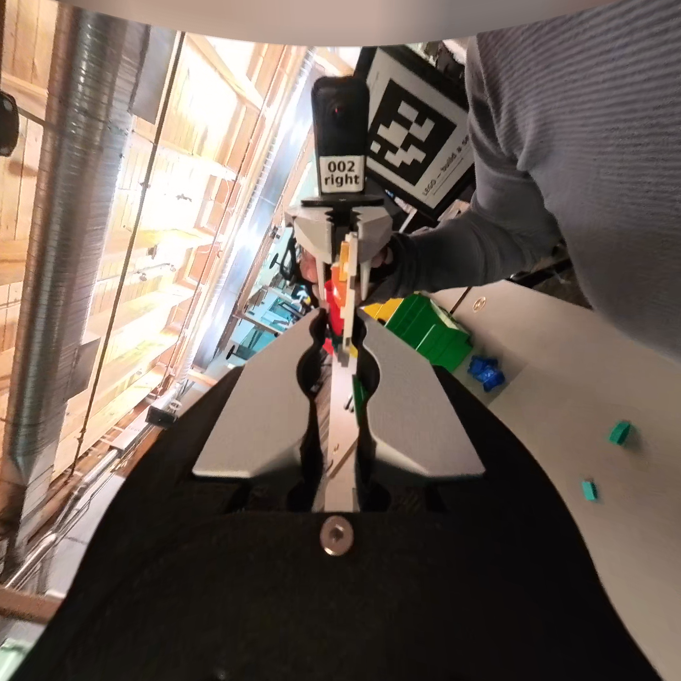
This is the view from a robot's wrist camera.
Query: Where along the depth axis is the grey table at pixel (552,350), counting from the camera (inches)? Just the number.
Result: 15.5
Query: So how far away from us is the grey sleeve at pixel (479,250) in this picture (inches)? Just the number.
Result: 14.1
Query: If you measured from the camera, would the point at (513,168) or the point at (36,355) be closer?
Result: point at (513,168)
Query: From this vantage point, how far off is the point at (498,461) (inches)? Just the number.
Result: 2.6
Query: At what distance from the camera does the point at (554,270) appear (inches)? Just the number.
Result: 49.1
Query: Distance between the grey sleeve at pixel (479,250) and the point at (469,481) please
Measure in inches. Just the number.
Result: 14.1
Query: How far is the point at (355,134) from where the picture was taken (inches)? Just the number.
Result: 9.1
Query: I need to know: is the point at (76,416) over 76 inches from the camera? Write 1 for yes and 0 for no.
Result: 1
